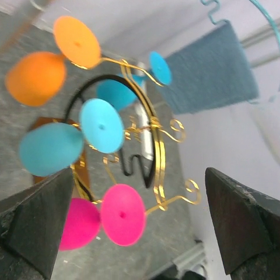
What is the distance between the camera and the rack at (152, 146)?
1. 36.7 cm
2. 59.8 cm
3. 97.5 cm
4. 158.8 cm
1. 36.7 cm
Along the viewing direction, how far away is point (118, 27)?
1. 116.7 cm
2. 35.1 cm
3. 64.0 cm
3. 64.0 cm
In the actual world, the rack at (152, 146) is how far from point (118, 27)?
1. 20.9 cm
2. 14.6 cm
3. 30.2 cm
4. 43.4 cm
4. 43.4 cm
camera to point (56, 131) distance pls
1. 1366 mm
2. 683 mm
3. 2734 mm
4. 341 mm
4. 341 mm
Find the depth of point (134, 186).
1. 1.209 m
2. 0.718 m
2. 0.718 m
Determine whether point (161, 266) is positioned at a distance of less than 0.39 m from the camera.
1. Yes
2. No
2. No
